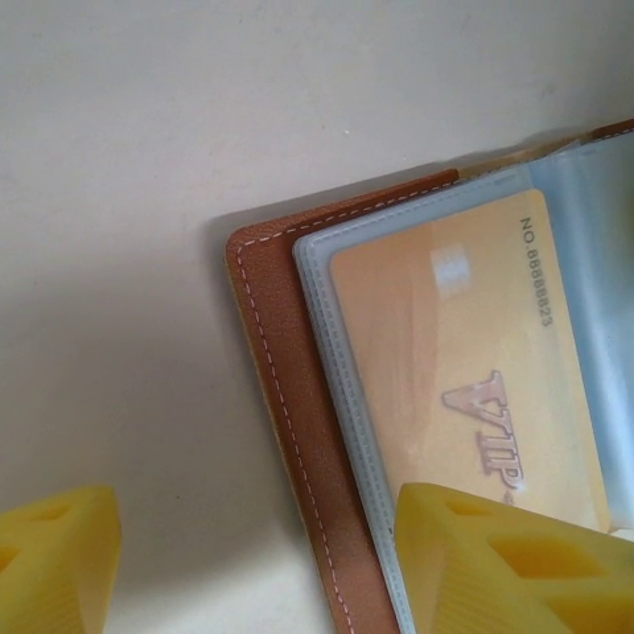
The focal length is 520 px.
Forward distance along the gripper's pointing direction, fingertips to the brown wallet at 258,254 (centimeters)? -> 3.2
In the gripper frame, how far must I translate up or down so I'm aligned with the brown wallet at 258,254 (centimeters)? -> 3.7 up
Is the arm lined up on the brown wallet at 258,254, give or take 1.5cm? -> No.
